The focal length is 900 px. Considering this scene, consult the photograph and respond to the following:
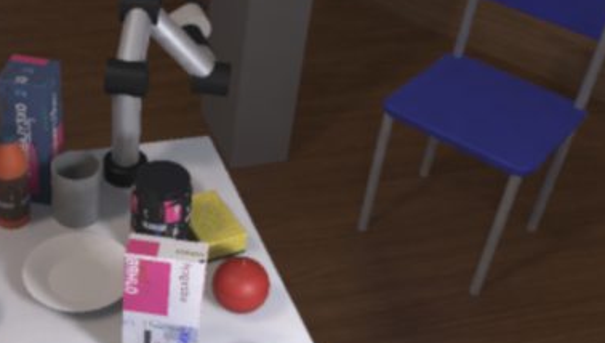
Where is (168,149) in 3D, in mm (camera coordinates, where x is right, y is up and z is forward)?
(-221, 36, 1468)

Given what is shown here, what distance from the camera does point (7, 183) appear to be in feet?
3.98

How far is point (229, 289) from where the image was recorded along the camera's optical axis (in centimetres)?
116.2

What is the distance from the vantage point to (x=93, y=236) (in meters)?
1.25

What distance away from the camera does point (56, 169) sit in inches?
50.34

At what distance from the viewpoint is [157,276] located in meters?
1.01

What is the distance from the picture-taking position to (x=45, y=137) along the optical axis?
4.065ft

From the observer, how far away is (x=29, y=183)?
1294mm

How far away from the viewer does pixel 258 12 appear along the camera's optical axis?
2613 millimetres

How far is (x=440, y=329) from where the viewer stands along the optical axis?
2.53 m
